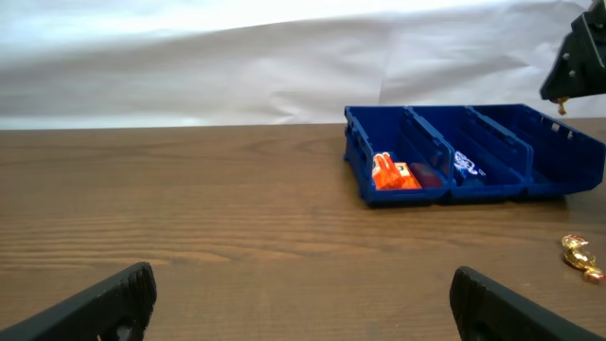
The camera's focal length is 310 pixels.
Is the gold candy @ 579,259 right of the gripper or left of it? right
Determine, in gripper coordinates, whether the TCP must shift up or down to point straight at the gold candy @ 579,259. down
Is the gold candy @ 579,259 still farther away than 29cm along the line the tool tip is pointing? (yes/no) no
